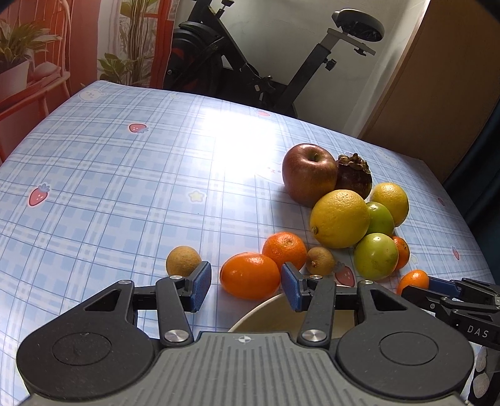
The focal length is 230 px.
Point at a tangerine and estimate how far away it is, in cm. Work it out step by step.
Location: (249, 275)
Opposite edges: (247, 299), (252, 252)
Span in the image = √((252 - 247)² + (299 - 252)²) = 47 px
Actual span ≈ 3.3 cm
Distance = focal length × actual span / span in the image = 230 × 3.3 / 47 = 16.1 cm
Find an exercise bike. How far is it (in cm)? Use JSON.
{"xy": [202, 40], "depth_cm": 83.0}
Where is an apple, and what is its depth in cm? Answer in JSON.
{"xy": [309, 169], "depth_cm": 21.9}
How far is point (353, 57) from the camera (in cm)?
87.5
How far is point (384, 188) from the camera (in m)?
0.251
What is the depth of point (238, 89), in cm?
95.1
